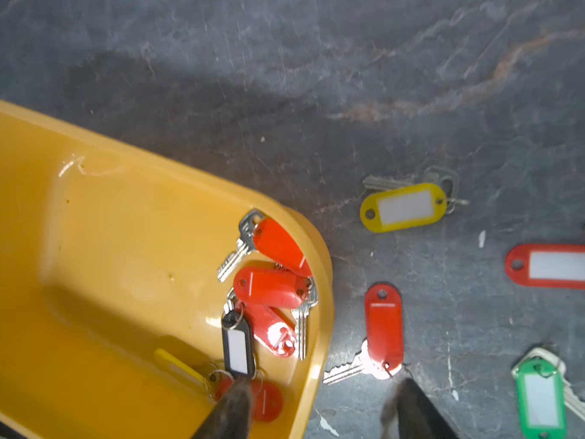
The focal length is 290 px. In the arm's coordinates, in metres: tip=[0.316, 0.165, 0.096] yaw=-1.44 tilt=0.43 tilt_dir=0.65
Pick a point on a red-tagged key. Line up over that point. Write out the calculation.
Red-tagged key: at (574, 267)
Going straight down, the gripper lands at: (358, 294)
Gap right in the picture ≈ 0.115 m
Gap up in the picture ≈ 0.024 m
Picture right, in the arm's axes = (cos(yaw), sin(yaw)) = (cos(-1.44), sin(-1.44)) = (0.130, -0.991)
Picture up, in the arm's axes = (-sin(yaw), cos(yaw)) = (0.991, 0.130)
Move = gap right * picture right + gap up * picture up = 0.115 * (0.130, -0.991) + 0.024 * (0.991, 0.130) = (0.039, -0.111) m
New position = tip + move = (0.316, 0.165) + (0.039, -0.111) = (0.355, 0.054) m
Length of the move = sqrt(0.039^2 + (-0.111)^2) = 0.118 m
Lined up to begin with (within 0.02 m)? 0.118 >= 0.02, so no
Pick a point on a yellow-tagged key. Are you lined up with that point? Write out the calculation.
Yellow-tagged key: at (414, 205)
Going straight down, the gripper lands at: (358, 294)
Gap right in the picture ≈ 0.032 m
Gap up in the picture ≈ 0.053 m
Picture right, in the arm's axes = (cos(yaw), sin(yaw)) = (cos(-1.44), sin(-1.44)) = (0.130, -0.991)
Picture up, in the arm's axes = (-sin(yaw), cos(yaw)) = (0.991, 0.130)
Move = gap right * picture right + gap up * picture up = 0.032 * (0.130, -0.991) + 0.053 * (0.991, 0.130) = (0.057, -0.025) m
New position = tip + move = (0.316, 0.165) + (0.057, -0.025) = (0.373, 0.140) m
Length of the move = sqrt(0.057^2 + (-0.025)^2) = 0.062 m
Lined up (within 0.02 m)? 0.062 >= 0.02, so no
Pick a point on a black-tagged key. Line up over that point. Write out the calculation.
Black-tagged key: at (239, 361)
Going straight down, the gripper lands at: (358, 294)
Gap right in the picture ≈ -0.078 m
Gap up in the picture ≈ -0.046 m
Picture right, in the arm's axes = (cos(yaw), sin(yaw)) = (cos(-1.44), sin(-1.44)) = (0.130, -0.991)
Picture up, in the arm's axes = (-sin(yaw), cos(yaw)) = (0.991, 0.130)
Move = gap right * picture right + gap up * picture up = -0.078 * (0.130, -0.991) + (-0.046) * (0.991, 0.130) = (-0.056, 0.071) m
New position = tip + move = (0.316, 0.165) + (-0.056, 0.071) = (0.260, 0.236) m
Length of the move = sqrt((-0.056)^2 + 0.071^2) = 0.090 m
Lined up to begin with (within 0.02 m)? 0.090 >= 0.02, so no
